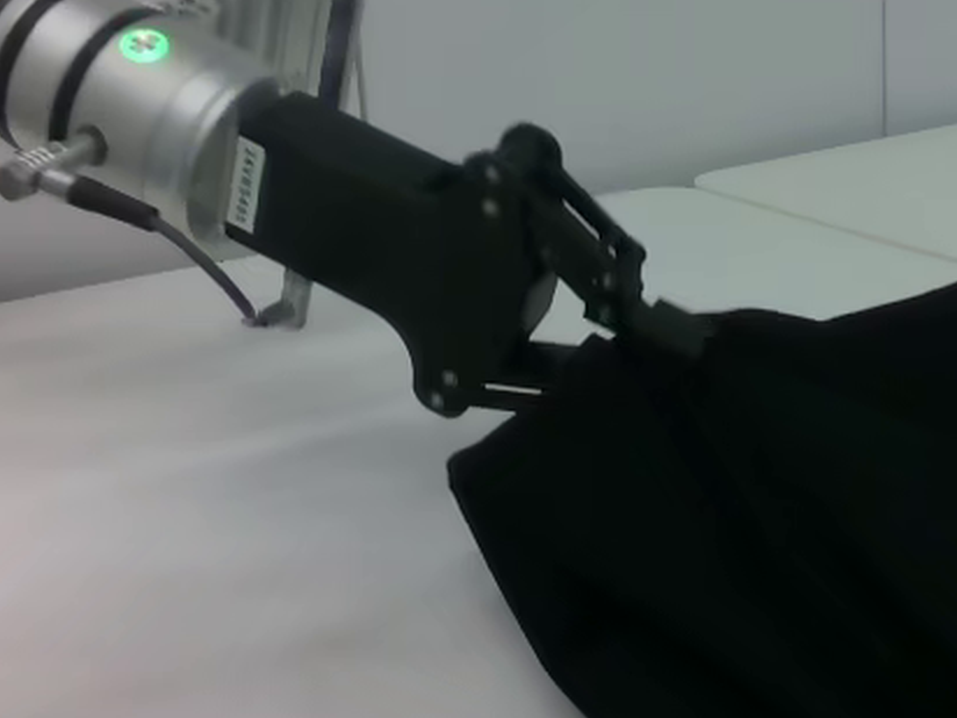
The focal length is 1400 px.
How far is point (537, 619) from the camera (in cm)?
37.1
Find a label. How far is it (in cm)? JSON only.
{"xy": [249, 154], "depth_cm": 42.6}
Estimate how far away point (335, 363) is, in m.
0.598
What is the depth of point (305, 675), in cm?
36.2
